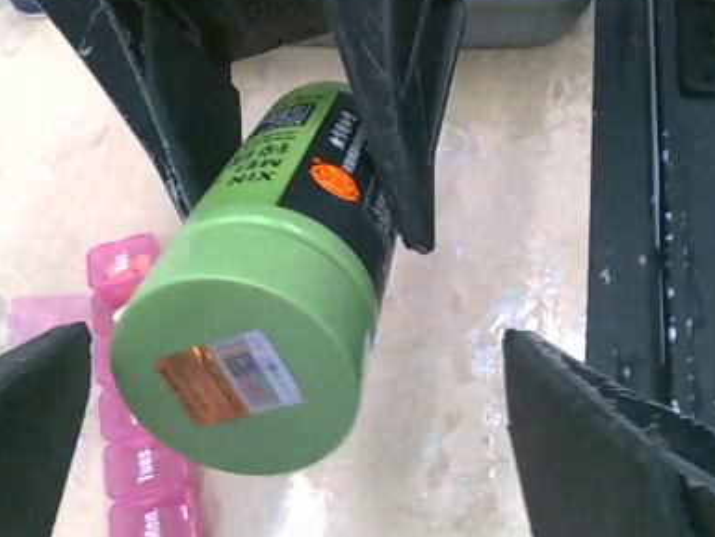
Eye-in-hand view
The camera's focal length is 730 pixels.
<question>Which object has the greater depth, pixel column 67, row 4 or pixel column 136, row 320?
a. pixel column 136, row 320
b. pixel column 67, row 4</question>
<answer>b.</answer>
<question>Which object has the greater depth, pixel column 166, row 2 or pixel column 545, row 292?
a. pixel column 545, row 292
b. pixel column 166, row 2</question>
<answer>a.</answer>
<question>Which object has the greater depth, pixel column 156, row 151 or pixel column 335, row 279?
a. pixel column 156, row 151
b. pixel column 335, row 279</question>
<answer>a.</answer>
